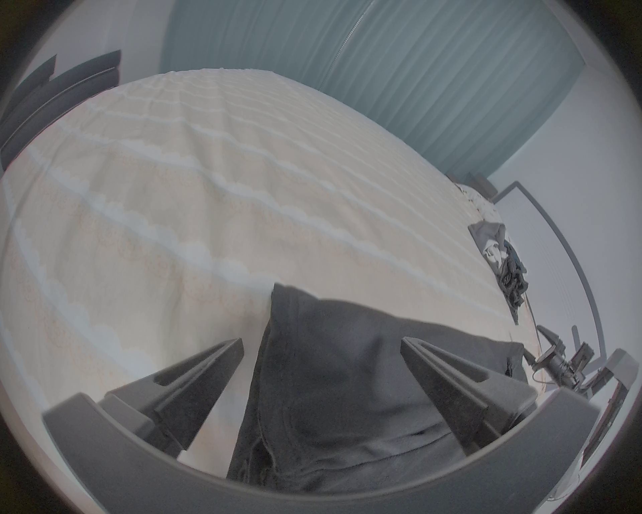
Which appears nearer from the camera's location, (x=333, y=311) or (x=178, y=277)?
(x=178, y=277)

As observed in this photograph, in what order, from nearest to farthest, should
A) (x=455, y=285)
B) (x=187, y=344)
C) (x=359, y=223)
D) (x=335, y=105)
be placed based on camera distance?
1. (x=187, y=344)
2. (x=359, y=223)
3. (x=455, y=285)
4. (x=335, y=105)

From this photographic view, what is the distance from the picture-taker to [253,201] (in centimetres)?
14.2

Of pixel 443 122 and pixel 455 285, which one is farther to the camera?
pixel 443 122

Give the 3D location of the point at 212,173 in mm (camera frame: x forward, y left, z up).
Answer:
(136, 99, 77)

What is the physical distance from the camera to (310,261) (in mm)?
139

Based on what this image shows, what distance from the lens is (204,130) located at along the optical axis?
0.163 metres

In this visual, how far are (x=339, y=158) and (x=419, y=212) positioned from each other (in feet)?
0.613

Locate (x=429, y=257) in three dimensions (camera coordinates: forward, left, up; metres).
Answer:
(0.236, -0.167, -0.001)

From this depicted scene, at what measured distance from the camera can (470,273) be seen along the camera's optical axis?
30.1 centimetres

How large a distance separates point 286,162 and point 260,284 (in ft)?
0.519

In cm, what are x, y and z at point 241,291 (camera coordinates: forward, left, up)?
(10.2, 4.9, -2.2)

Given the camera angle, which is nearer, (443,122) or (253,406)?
(253,406)

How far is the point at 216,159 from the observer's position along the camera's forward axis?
0.147 m

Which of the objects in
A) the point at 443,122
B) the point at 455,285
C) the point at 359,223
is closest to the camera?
the point at 359,223

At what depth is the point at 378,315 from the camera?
5.40 inches

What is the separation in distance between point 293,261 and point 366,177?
0.228m

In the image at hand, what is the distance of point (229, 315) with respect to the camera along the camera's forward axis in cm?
9.2

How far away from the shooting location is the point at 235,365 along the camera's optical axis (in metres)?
0.078

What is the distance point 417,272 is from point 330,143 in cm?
27.7

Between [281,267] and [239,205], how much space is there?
0.209 ft

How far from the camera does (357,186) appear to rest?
24.4 cm

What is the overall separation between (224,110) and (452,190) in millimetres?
1079
